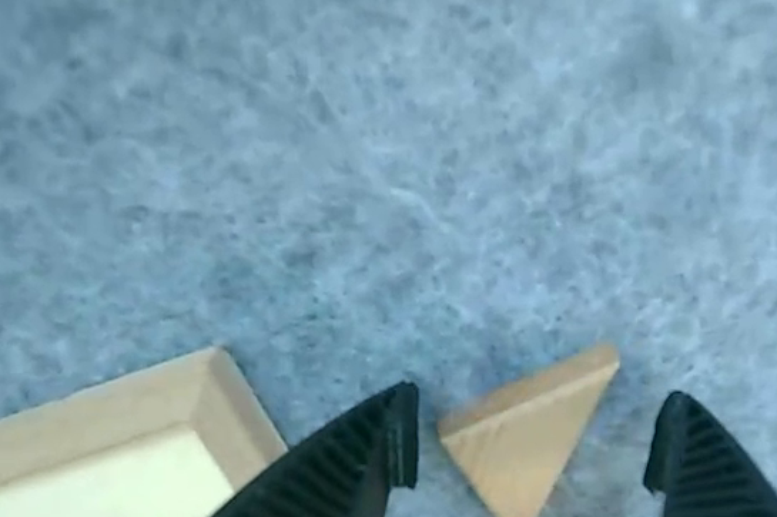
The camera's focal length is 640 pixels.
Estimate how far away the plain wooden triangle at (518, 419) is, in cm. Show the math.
Real span ≈ 2.0 cm
Edges: (479, 399), (574, 449)
Span in pixels = sqrt((574 - 479)^2 + (449 - 399)^2) = 107 px
Distance = focal length * real span / span in pixels = 640 * 2.0 / 107 = 12.0 cm
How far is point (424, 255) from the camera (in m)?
0.11
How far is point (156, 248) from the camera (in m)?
0.12
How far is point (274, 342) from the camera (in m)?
0.12
